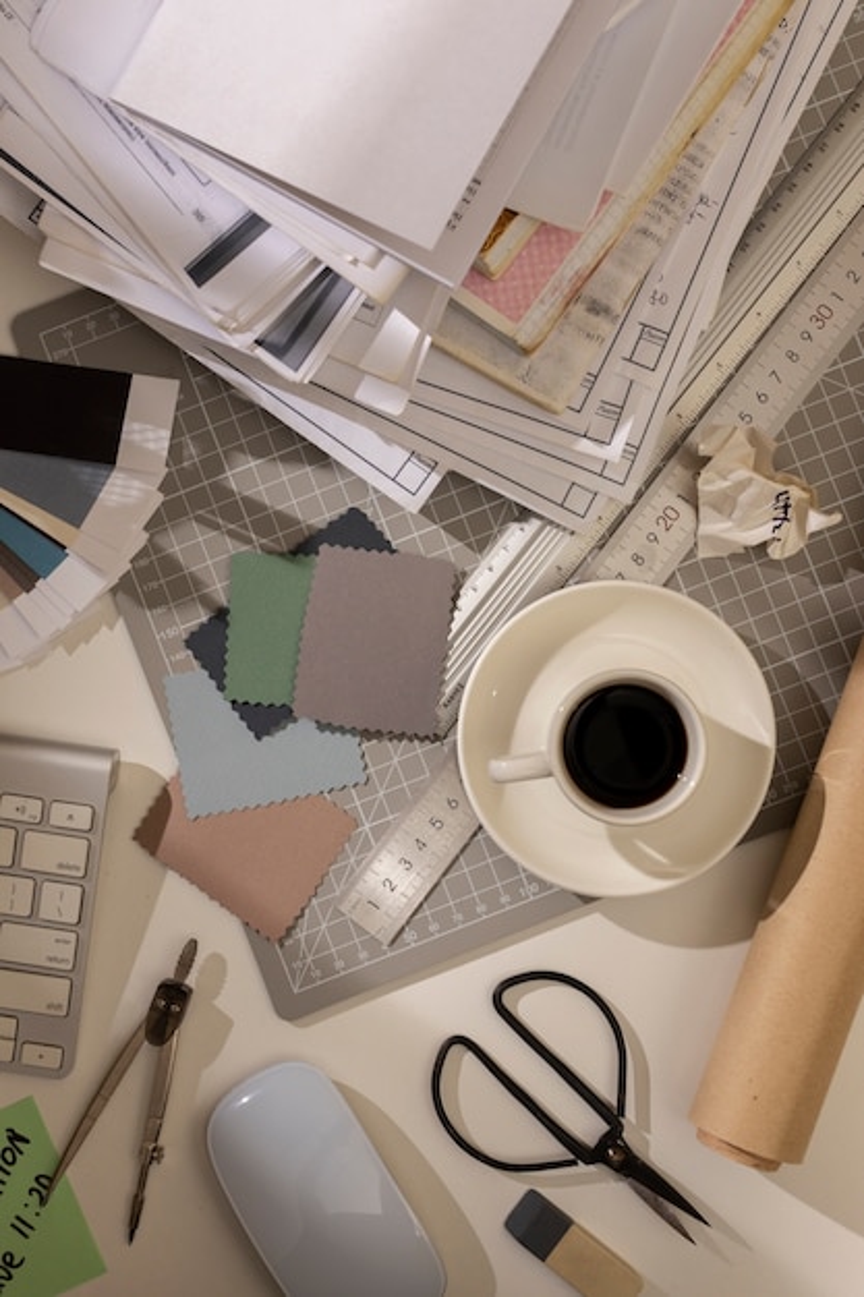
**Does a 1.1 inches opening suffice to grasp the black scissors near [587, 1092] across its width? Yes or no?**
no

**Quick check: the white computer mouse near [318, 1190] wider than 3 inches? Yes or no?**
no

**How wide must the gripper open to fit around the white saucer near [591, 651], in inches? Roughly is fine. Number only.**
5

